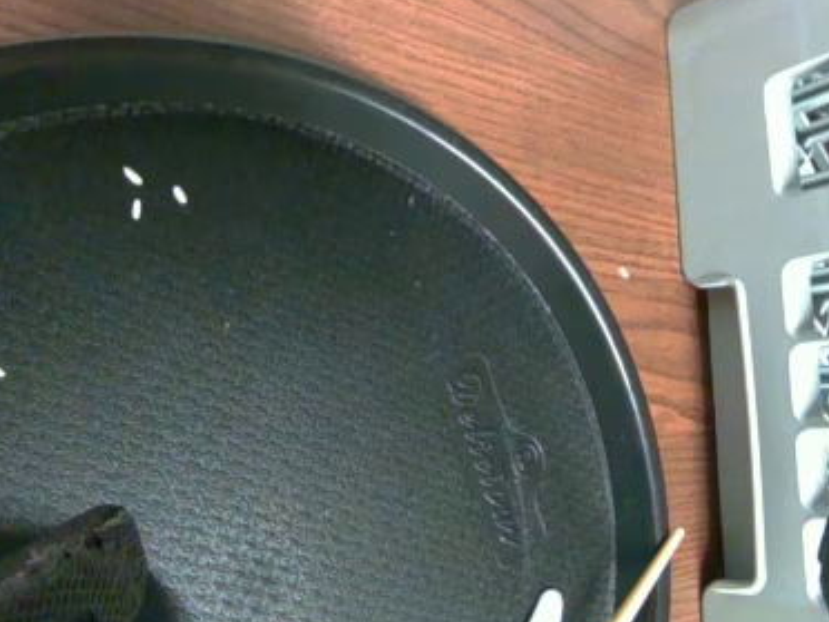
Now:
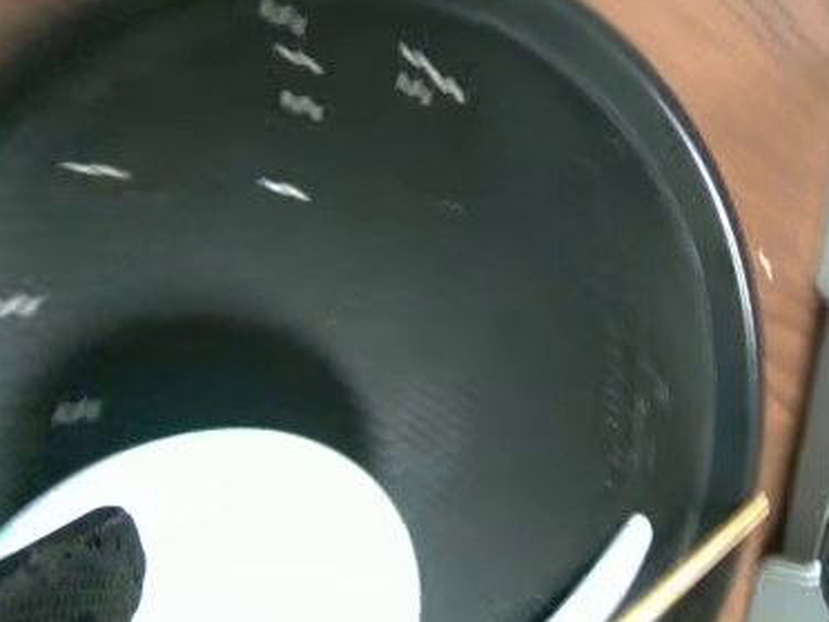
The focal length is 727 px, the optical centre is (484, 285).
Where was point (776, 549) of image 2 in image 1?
[718, 574]
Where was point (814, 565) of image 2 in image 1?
[759, 582]
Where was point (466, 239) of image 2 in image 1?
[250, 356]
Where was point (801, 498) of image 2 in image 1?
[727, 513]
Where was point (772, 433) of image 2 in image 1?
[680, 450]
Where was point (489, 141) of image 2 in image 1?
[250, 239]
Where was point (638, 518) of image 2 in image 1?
[546, 593]
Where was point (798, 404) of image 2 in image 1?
[703, 408]
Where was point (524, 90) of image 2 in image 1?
[280, 171]
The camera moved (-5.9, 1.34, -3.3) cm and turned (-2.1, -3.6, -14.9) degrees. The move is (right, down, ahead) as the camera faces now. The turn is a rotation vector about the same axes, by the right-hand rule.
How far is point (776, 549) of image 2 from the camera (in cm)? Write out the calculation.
Same point in image 1: (718, 574)
Lens distortion: small
With the camera's turn undone = (718, 574) rotated by (2.1, 3.6, 14.9) degrees = (685, 605)
Parallax in x = 685 - 776 = -91 px
Pixels from centre = 685 - 484 = 201 px
Depth = (focal length * move right - pixels from centre * move ahead) / parallax = (727 * (-5.9) - 201 * (-3.3)) / (-91) = (-4289.3 - (-663.3)) / (-91) = -3626 / (-91) = 39.8 cm
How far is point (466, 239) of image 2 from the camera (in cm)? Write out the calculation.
Same point in image 1: (250, 356)
Lens distortion: small
With the camera's turn undone = (250, 356) rotated by (2.1, 3.6, 14.9) degrees = (293, 273)
Parallax in x = 293 - 466 = -173 px
Pixels from centre = 293 - 484 = -191 px
Depth = (focal length * move right - pixels from centre * move ahead) / parallax = (727 * (-5.9) - (-191) * (-3.3)) / (-173) = (-4289.3 - 630.3) / (-173) = -4919.6 / (-173) = 28.4 cm
